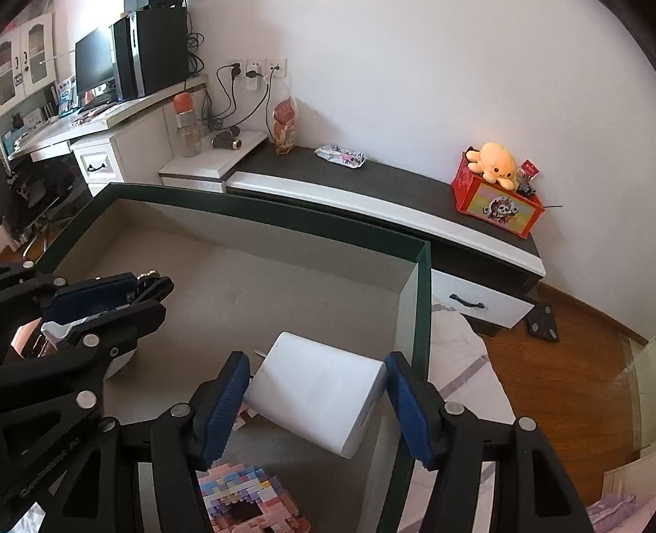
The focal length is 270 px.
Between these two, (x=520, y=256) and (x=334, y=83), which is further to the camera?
(x=334, y=83)

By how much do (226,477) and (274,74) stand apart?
45.76 inches

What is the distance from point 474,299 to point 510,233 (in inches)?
11.57

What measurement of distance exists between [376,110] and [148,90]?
0.85 meters

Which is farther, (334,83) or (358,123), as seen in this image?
(358,123)

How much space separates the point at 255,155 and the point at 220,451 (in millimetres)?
1075

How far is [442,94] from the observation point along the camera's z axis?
0.77 m

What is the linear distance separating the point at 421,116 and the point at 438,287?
64.5 cm

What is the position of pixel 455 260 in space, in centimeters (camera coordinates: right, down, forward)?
(43.5, -2.6, 85.3)

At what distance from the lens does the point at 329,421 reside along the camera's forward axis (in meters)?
0.08

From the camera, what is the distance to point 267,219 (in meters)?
0.18

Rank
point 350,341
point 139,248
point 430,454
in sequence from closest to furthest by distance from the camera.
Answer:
point 430,454
point 350,341
point 139,248

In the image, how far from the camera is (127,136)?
2.062 ft

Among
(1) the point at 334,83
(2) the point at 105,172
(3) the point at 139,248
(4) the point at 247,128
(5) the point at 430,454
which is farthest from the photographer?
(4) the point at 247,128

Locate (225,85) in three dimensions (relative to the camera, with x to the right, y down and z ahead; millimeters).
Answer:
(-414, -779, 898)

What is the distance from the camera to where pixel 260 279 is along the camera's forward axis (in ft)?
0.64

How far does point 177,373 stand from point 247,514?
0.10m

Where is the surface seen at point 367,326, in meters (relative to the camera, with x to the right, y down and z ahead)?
(0.027, 0.041, 0.181)

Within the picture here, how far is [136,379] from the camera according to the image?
0.432 feet

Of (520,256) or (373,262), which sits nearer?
(373,262)

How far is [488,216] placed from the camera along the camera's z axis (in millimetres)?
855

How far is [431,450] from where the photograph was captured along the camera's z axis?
58mm

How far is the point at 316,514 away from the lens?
9.7 cm
